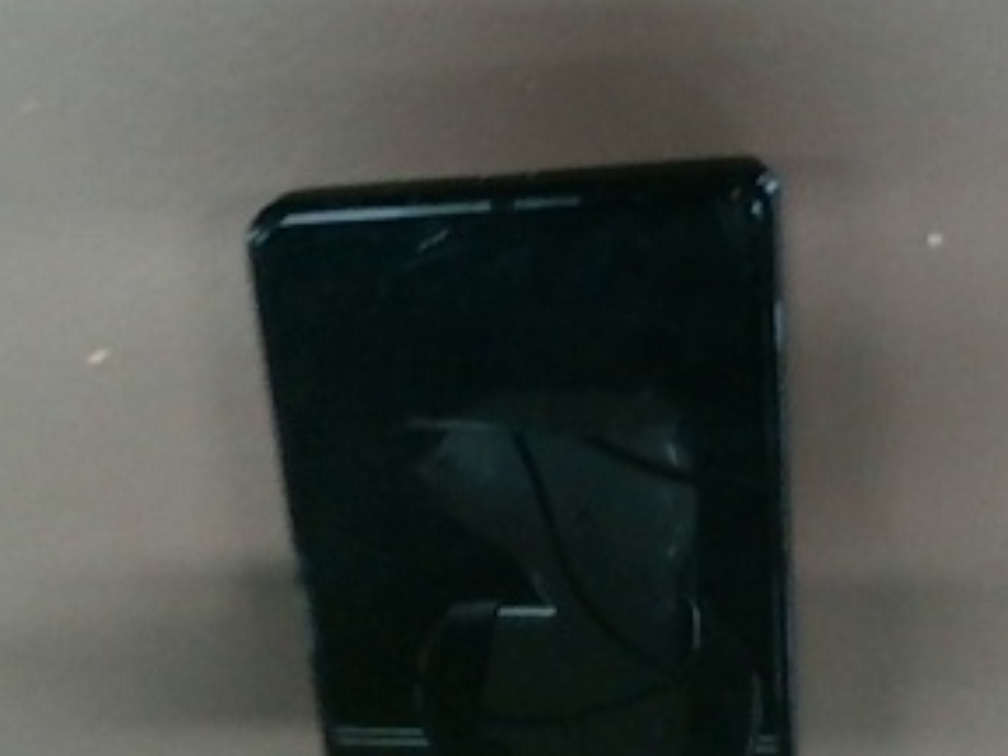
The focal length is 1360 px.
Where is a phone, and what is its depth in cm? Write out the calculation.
Pixel: (523, 365)
Opposite edges: (312, 653), (788, 633)
Size in the image = sqrt((788 - 312)**2 + (653 - 633)**2) = 476 px
True size ~ 6.9 cm
Depth = focal length * true size / size in the image = 1360 * 6.9 / 476 = 19.7 cm
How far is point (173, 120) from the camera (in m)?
0.19
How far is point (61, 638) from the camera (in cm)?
21.0
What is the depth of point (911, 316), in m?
0.20
